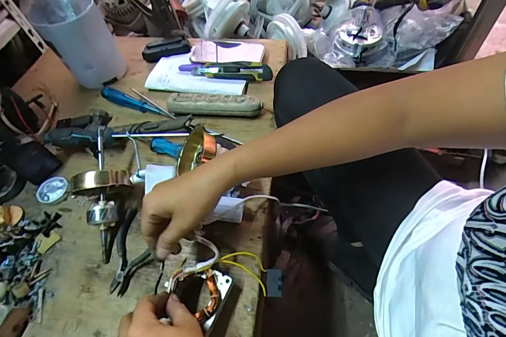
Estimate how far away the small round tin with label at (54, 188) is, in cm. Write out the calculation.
Edge pixels: (36, 190), (69, 190)
Real size parallel to the image plane: about 5.4 cm
Apparent size = 69 - 36 = 33 px
Focal length: about 300 px
Distance = focal length * real size / apparent size = 300 * 5.4 / 33 = 49.1 cm
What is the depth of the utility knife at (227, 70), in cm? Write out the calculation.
Edge pixels: (192, 69), (273, 74)
Real size parallel to the image plane: about 16.8 cm
Apparent size = sqrt((273 - 192)^2 + (74 - 69)^2) = 81 px
Distance = focal length * real size / apparent size = 300 * 16.8 / 81 = 62.2 cm
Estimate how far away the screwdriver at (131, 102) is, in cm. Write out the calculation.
Edge pixels: (101, 89), (168, 115)
Real size parallel to the image plane: about 14.4 cm
Apparent size = sqrt((168 - 101)^2 + (115 - 89)^2) = 72 px
Distance = focal length * real size / apparent size = 300 * 14.4 / 72 = 60.0 cm
